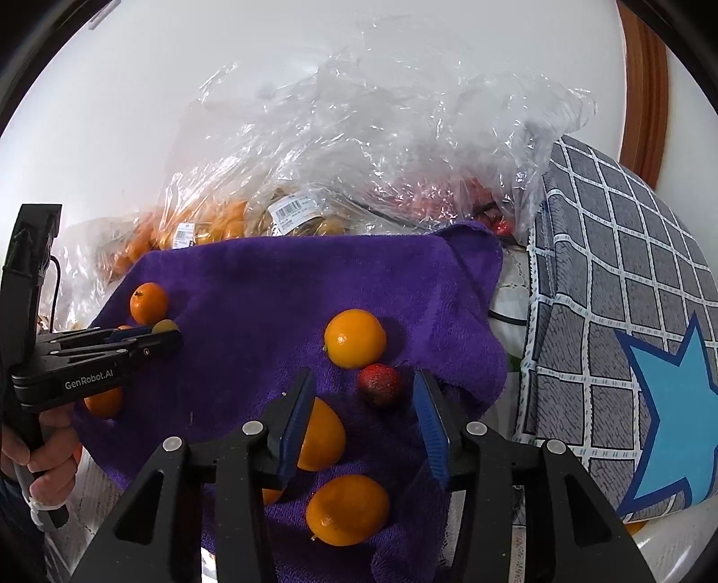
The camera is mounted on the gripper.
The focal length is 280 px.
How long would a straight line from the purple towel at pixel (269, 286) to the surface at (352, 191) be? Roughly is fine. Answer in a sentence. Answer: The straight-line distance between the purple towel at pixel (269, 286) and the surface at (352, 191) is 109 mm.
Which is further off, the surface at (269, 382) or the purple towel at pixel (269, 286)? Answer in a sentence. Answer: Given the surface at (269, 382) and the purple towel at pixel (269, 286), the farther one from the lens is the purple towel at pixel (269, 286).
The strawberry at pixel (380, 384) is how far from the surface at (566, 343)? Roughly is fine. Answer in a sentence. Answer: In the real scene, the surface at (566, 343) and the strawberry at pixel (380, 384) are separated by 108 mm, point to point.
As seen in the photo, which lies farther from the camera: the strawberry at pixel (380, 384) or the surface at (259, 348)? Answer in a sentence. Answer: Of the strawberry at pixel (380, 384) and the surface at (259, 348), the camera is farther from the surface at (259, 348).
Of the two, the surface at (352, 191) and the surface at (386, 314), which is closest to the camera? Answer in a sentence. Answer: Between the surface at (352, 191) and the surface at (386, 314), the one more in the foreground is the surface at (386, 314).
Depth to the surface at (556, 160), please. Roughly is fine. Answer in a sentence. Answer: From where the picture was taken, the surface at (556, 160) is about 167 mm away.
